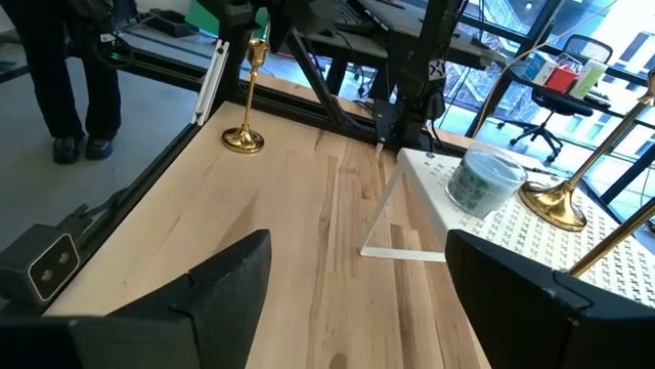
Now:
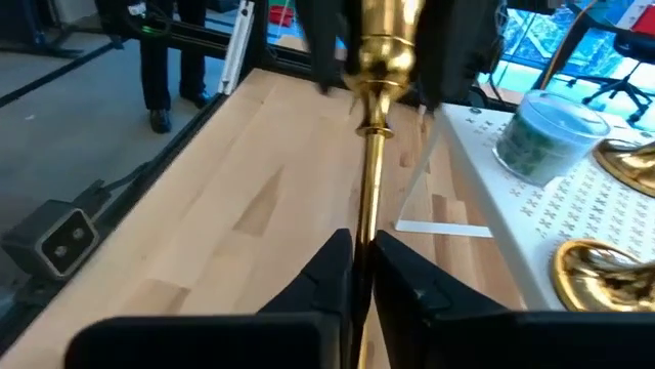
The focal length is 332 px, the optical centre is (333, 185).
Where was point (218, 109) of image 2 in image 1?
[192, 139]
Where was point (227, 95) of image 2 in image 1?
[200, 126]
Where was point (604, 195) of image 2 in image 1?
[526, 225]
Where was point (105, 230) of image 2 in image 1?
[85, 255]
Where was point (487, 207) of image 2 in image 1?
[443, 235]
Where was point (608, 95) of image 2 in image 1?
[529, 138]
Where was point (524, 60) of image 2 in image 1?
[461, 104]
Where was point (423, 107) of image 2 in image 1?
[380, 145]
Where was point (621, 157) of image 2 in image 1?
[537, 196]
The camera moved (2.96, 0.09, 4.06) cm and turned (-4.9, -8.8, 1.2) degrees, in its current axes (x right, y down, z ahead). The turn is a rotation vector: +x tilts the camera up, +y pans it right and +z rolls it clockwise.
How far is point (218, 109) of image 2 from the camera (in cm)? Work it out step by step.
Match in image 1: (192, 139)
Lens distortion: small
With the camera's turn undone = (192, 139) rotated by (4.9, 8.8, -1.2) degrees = (246, 115)
Parallax in x = 246 − 218 = 28 px
Pixels from centre = 246 − 333 = -87 px
Depth = (focal length × move right − pixels from centre × move ahead) / parallax = (332 × 2.96 − (-87) × 4.06) / 28 = (982.72 − (-353.22)) / 28 = 1335.94 / 28 = 47.7 cm
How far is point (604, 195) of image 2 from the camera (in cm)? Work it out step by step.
Match in image 1: (526, 225)
Lens distortion: small
With the camera's turn undone = (526, 225) rotated by (4.9, 8.8, -1.2) degrees = (601, 194)
Parallax in x = 601 − 604 = -3 px, too small to triangulate
Depth ≈ 22.3 cm
